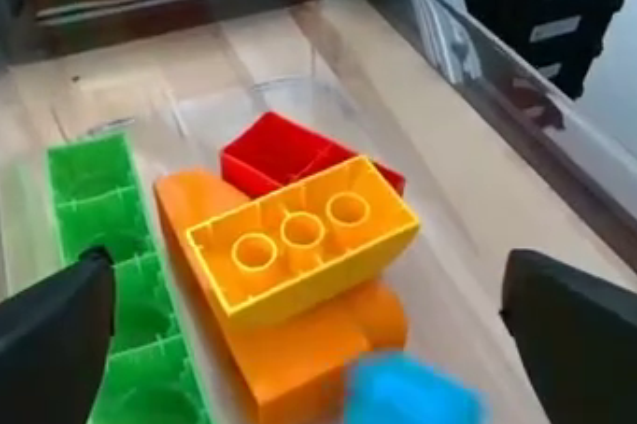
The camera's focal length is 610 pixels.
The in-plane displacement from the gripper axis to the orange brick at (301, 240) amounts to 0.2 cm right and 2.7 cm down.
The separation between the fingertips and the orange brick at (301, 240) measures 7.3 cm.
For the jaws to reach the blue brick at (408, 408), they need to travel 2.8 cm right, 5.5 cm down and 2.9 cm forward.
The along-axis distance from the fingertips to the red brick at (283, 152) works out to 12.3 cm.
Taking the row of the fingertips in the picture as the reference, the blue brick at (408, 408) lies below it.
